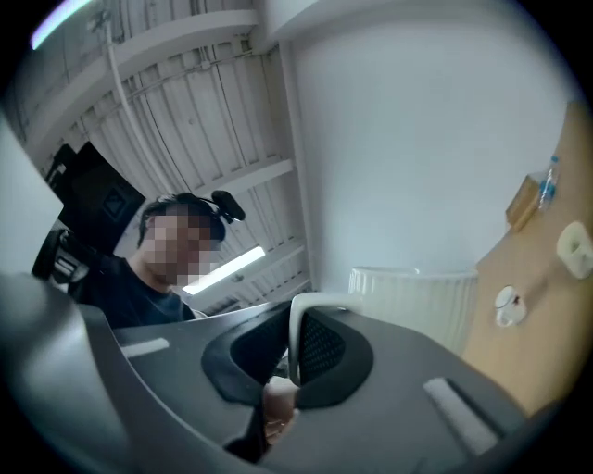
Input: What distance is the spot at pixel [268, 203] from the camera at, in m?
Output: The spot at pixel [268, 203] sits about 2.039 meters away.
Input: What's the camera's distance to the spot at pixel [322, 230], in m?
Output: I'd say 2.022 meters.
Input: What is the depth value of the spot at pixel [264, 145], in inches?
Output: I'd say 59.8 inches.
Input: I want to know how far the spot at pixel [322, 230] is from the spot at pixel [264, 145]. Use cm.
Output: About 138.9 centimeters, straight-line.
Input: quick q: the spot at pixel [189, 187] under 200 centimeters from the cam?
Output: Yes
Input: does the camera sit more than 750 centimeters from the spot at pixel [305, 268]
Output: No
